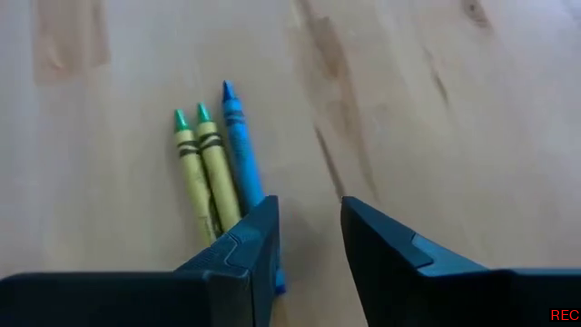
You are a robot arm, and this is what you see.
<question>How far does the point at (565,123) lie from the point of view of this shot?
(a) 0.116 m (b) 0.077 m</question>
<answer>a</answer>
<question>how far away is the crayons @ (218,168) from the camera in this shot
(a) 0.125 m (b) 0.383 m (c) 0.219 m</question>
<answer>a</answer>
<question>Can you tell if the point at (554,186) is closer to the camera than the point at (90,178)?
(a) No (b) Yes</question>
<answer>b</answer>
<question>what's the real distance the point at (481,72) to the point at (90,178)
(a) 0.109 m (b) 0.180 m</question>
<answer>b</answer>
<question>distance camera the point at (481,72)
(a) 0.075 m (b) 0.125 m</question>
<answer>b</answer>
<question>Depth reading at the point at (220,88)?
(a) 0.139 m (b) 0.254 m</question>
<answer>a</answer>
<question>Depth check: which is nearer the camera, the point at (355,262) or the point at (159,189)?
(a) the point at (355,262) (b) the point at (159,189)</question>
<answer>a</answer>
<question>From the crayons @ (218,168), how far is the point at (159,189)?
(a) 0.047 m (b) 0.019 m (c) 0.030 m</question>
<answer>c</answer>
